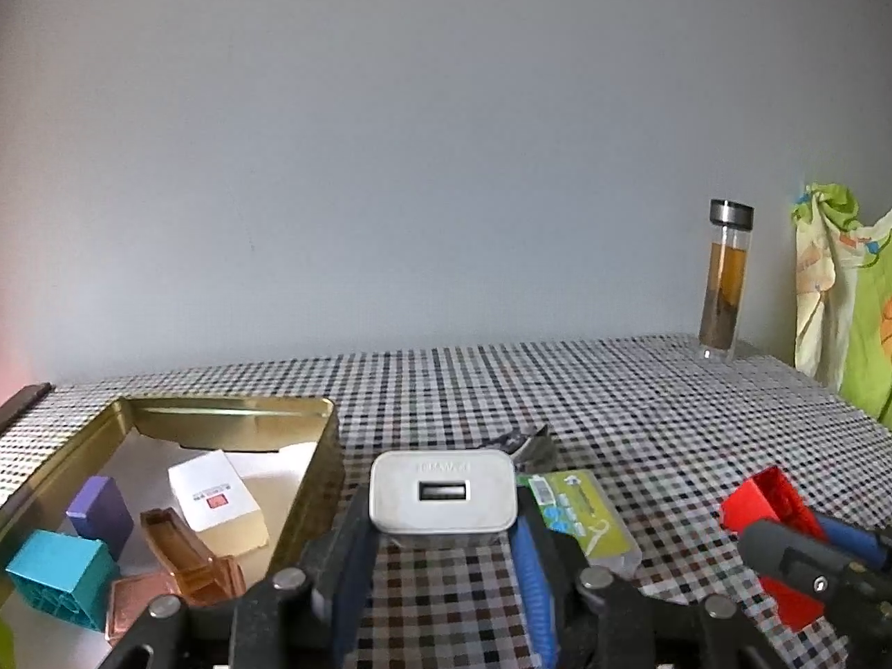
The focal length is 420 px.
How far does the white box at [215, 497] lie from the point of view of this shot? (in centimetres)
20.1 cm.
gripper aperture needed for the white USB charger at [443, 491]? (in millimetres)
22 mm.
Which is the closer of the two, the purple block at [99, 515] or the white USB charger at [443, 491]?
The white USB charger.
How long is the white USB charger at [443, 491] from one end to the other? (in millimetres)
38 mm.
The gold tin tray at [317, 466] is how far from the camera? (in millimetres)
214 mm.
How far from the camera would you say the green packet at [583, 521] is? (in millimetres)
199 mm.
